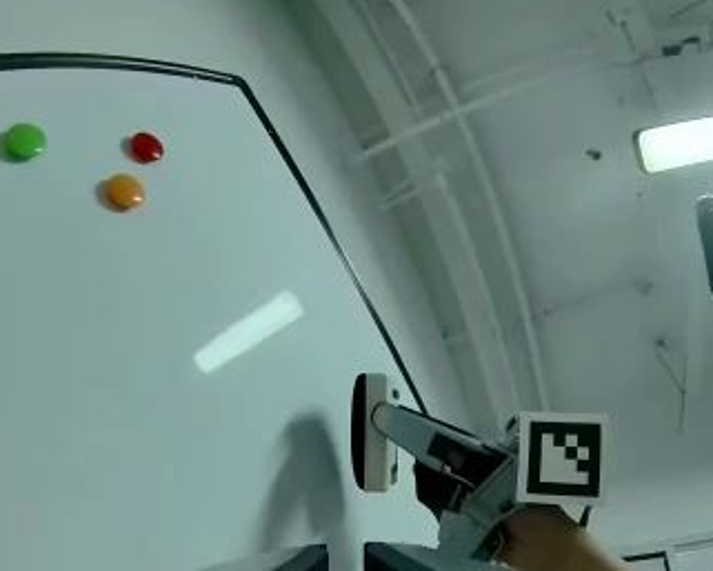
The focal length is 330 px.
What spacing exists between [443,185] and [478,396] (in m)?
1.711

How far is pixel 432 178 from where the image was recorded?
173.4 centimetres

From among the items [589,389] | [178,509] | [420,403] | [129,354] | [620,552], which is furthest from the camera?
[589,389]

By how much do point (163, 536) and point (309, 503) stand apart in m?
0.143

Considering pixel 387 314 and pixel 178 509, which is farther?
pixel 387 314

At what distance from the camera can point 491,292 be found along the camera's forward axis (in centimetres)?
228.4

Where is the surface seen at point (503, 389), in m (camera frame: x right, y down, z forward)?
(1.083, 0.714, 2.256)

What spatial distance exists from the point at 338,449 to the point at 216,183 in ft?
0.993

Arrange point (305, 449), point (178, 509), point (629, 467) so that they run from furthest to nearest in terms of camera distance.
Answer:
point (629, 467) → point (305, 449) → point (178, 509)

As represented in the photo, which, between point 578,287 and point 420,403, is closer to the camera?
point 420,403

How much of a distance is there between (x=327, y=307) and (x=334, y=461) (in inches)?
7.35

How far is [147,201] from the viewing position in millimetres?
249

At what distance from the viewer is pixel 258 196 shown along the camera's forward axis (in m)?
0.385

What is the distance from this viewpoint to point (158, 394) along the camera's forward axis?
188 millimetres

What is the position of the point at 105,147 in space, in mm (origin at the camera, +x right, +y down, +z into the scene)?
(-192, -121, 231)

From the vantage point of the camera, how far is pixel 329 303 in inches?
16.70

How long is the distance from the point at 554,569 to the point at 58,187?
0.467 m

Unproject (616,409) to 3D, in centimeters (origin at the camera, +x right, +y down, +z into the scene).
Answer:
(217.9, 88.6, 226.3)

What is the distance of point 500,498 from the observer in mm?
193

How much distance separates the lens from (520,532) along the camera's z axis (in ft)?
0.653

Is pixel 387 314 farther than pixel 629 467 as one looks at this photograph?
No

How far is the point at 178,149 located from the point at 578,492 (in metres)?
0.434

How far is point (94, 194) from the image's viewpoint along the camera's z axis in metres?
0.209
